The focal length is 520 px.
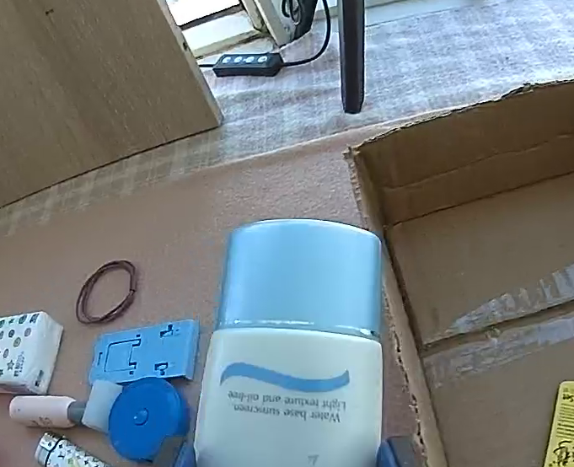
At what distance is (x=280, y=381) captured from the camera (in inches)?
4.35

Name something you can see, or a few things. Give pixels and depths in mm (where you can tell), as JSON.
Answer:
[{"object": "tissue pack", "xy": [13, 352], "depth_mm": 315}, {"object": "small pink tube", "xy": [45, 409], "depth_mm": 288}, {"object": "sunscreen bottle", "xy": [290, 449], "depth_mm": 104}, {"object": "hair band", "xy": [110, 291]}, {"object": "pink mat", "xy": [281, 188], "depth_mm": 352}, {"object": "blue stand", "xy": [147, 352], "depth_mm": 300}]

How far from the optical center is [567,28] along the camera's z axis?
36.6cm

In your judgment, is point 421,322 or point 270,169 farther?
point 270,169

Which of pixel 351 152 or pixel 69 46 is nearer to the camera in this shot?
pixel 351 152

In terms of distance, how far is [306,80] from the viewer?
0.42 metres

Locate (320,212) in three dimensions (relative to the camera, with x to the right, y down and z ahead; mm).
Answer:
(21, -14, 326)

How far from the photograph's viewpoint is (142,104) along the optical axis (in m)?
0.41

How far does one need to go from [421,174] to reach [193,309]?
15.8 cm

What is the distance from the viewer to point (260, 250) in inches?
5.04

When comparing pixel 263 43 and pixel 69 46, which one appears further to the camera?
pixel 263 43

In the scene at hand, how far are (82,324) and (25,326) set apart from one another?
4.1cm

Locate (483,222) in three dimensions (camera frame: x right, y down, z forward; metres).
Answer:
(0.108, -0.009, 0.273)

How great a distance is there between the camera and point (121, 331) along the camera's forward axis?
327mm

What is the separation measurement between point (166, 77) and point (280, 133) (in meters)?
0.10

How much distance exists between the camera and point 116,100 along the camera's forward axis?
0.41 meters

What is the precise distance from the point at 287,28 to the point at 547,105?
287 millimetres

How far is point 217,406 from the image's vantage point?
11.3 centimetres
